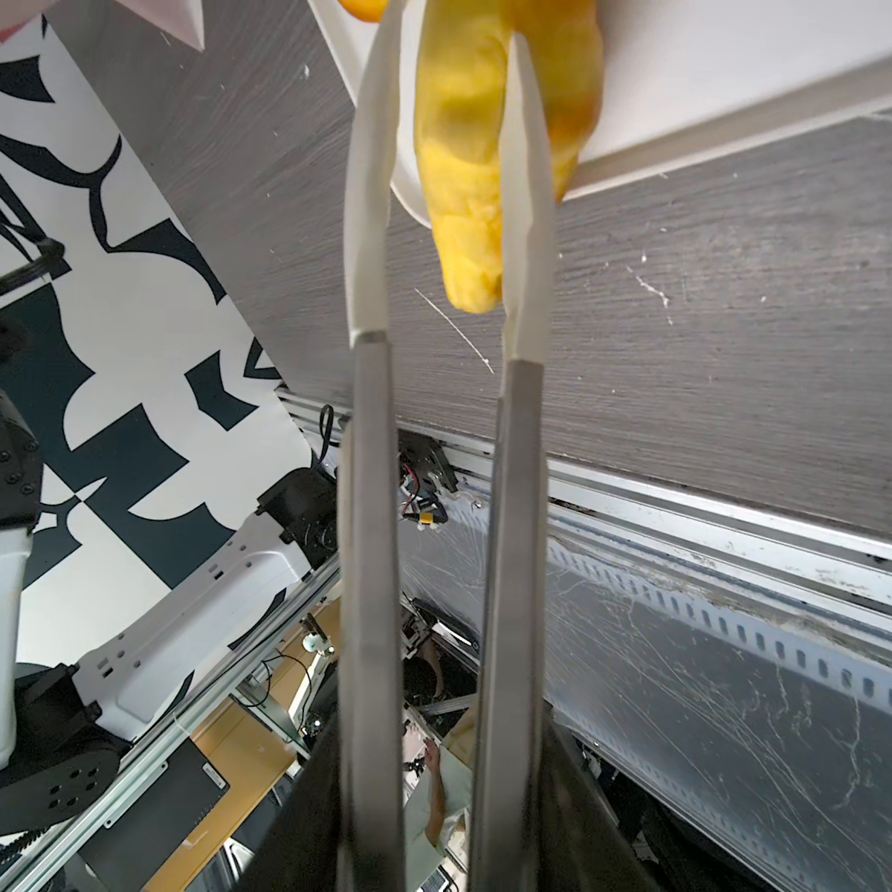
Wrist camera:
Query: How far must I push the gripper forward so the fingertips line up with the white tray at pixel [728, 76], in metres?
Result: ~0.127 m
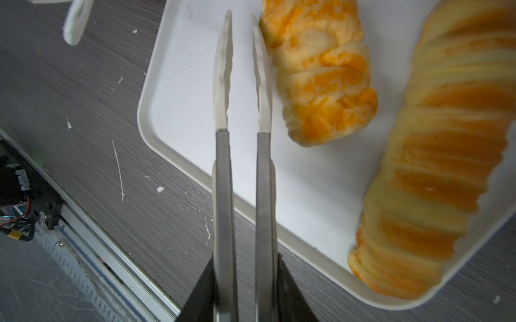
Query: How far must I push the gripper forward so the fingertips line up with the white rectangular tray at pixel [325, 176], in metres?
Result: ~0.072 m
